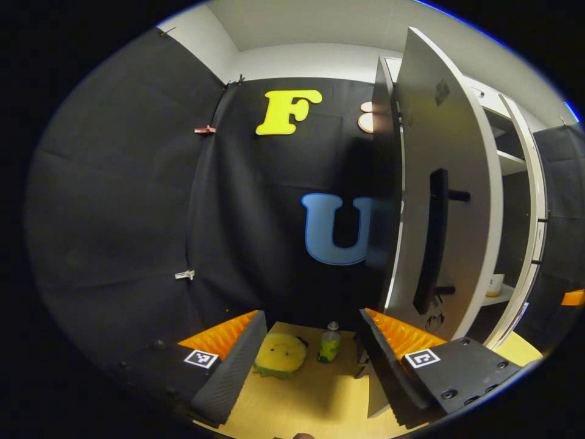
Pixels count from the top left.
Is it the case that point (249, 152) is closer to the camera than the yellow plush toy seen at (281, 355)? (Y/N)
N.

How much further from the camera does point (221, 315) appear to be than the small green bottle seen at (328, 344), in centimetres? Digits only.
31.6

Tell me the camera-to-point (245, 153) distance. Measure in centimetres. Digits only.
79.7

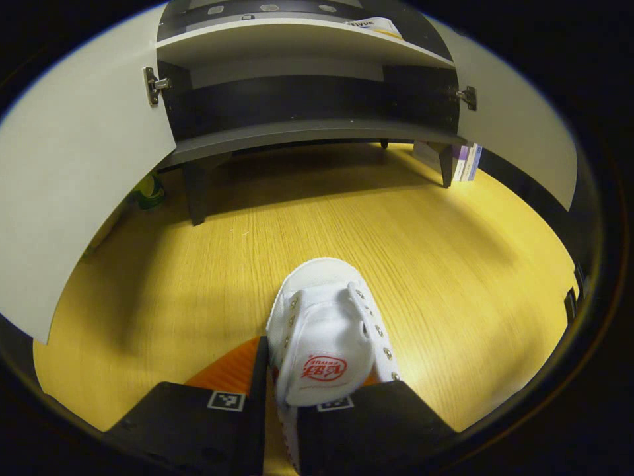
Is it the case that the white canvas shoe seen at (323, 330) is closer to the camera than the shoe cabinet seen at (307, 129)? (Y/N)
Y.

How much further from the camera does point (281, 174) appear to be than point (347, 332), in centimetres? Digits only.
27.4

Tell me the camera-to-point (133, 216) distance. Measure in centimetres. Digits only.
29.4

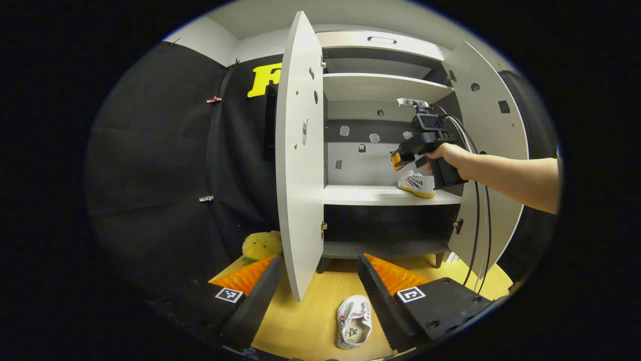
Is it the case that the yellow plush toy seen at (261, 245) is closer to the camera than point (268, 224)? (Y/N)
Y.

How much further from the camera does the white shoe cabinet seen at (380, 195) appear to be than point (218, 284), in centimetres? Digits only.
41.3

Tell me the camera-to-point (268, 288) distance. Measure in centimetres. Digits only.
9.6

